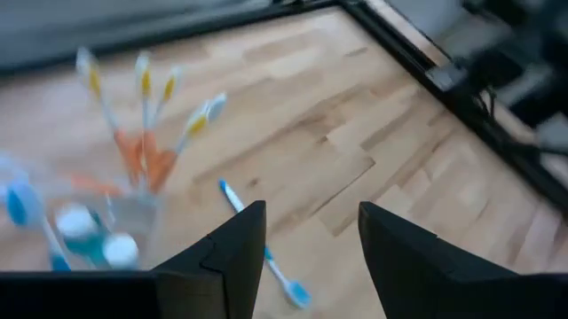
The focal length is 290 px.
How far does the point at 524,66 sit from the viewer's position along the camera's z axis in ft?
1.644

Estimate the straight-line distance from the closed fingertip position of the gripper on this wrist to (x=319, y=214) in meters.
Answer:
0.297

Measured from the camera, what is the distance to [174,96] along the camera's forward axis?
423 mm

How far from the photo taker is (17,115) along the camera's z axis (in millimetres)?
339

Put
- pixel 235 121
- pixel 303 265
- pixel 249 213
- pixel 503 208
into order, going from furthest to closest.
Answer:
pixel 503 208
pixel 235 121
pixel 303 265
pixel 249 213

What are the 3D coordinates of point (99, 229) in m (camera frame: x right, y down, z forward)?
(-0.160, 0.058, 0.244)

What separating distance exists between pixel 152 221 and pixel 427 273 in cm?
32.5

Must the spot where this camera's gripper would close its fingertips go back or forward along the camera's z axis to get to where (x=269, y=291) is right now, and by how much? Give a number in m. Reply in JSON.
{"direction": "forward", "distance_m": 0.220}

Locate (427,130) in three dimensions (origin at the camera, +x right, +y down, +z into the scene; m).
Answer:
(0.279, -0.062, 0.567)

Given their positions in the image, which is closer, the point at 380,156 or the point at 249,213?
the point at 249,213

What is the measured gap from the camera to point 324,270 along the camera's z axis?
0.362 m

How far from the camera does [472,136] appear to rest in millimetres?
604

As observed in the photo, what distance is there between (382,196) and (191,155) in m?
0.293

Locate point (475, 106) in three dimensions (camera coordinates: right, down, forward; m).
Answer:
(0.409, -0.120, 0.617)

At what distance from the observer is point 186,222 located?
0.339 meters

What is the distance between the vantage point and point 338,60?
0.591m

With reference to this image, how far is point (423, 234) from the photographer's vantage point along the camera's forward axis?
3.01 inches

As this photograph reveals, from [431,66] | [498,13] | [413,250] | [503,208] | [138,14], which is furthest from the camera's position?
[498,13]

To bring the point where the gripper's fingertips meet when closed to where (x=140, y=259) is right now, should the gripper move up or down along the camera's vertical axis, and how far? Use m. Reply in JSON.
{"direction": "down", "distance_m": 0.085}

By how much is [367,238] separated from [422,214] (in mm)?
411

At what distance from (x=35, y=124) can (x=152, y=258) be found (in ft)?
0.715

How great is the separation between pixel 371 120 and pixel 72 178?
0.460 metres

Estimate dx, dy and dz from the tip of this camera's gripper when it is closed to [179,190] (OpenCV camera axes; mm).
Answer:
(-143, 17, 246)

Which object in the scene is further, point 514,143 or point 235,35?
point 514,143

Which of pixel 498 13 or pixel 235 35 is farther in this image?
pixel 498 13

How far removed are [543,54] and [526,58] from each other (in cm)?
2.5

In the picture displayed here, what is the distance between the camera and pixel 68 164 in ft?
1.083
